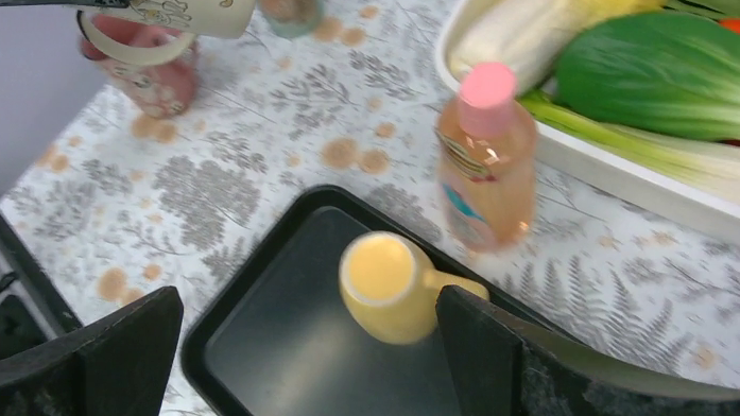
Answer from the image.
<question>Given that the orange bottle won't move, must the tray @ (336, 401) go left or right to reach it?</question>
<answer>right</answer>
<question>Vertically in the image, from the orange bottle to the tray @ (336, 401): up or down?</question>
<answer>down</answer>
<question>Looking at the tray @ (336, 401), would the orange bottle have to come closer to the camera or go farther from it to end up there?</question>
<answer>farther</answer>
